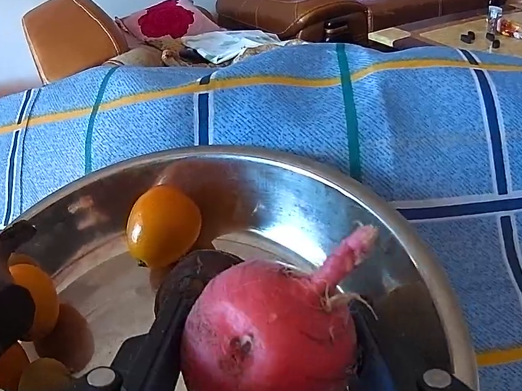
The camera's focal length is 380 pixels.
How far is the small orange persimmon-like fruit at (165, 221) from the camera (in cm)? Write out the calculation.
Physical size ≈ 4.0 cm
Edges: (136, 258), (187, 195)
Size in pixels = √((187 - 136)² + (258 - 195)²) = 81 px
Distance from the camera = focal length · physical size / size in pixels = 380 · 4.0 / 81 = 18.8 cm
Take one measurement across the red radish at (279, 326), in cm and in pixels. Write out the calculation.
Physical size ≈ 4.4 cm
Edges: (190, 312), (356, 339)
Size in pixels = √((356 - 190)² + (339 - 312)²) = 168 px
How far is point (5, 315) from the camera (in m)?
0.10
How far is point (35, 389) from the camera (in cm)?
11.7
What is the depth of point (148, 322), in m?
0.16
